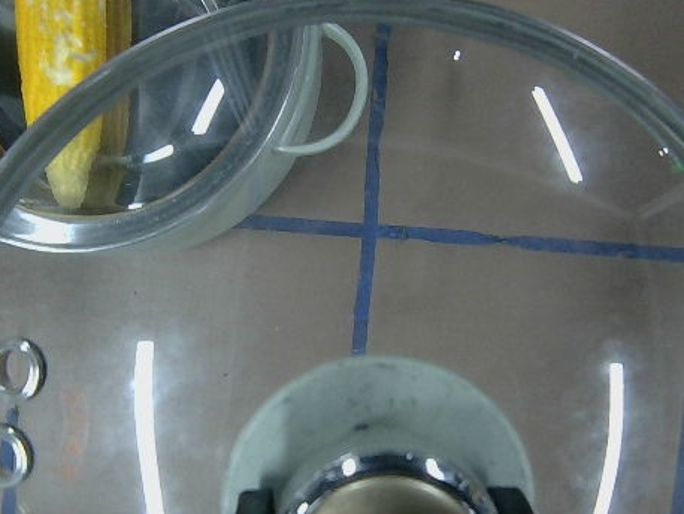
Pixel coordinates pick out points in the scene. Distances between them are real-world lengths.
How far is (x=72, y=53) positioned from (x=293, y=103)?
0.13m

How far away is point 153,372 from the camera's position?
468 mm

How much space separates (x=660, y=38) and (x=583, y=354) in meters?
0.22

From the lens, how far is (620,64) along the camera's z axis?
0.18m

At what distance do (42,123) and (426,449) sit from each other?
4.95 inches

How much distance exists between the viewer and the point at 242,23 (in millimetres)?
180

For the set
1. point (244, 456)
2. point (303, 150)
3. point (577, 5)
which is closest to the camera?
point (244, 456)

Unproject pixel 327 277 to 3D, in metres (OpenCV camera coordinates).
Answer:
(-0.010, 0.014, 0.481)

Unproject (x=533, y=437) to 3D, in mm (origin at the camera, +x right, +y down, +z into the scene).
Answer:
(134, 126, 484)

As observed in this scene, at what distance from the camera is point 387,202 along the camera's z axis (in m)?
0.48

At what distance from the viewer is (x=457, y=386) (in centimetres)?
14.7

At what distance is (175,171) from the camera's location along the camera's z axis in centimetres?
42.5

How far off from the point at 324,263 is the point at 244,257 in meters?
0.06

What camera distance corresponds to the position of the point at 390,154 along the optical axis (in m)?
0.48

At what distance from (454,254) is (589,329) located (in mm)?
106

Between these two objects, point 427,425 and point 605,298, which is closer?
point 427,425

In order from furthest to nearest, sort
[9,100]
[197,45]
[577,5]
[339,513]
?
[577,5] > [9,100] > [197,45] > [339,513]

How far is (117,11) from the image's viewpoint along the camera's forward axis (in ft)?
1.39

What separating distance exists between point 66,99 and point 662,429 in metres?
0.45

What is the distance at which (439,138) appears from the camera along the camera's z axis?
1.563 ft

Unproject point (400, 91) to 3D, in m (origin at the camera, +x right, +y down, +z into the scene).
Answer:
(0.040, -0.112, 0.476)

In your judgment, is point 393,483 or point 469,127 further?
point 469,127

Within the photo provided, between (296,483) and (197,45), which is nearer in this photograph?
(296,483)
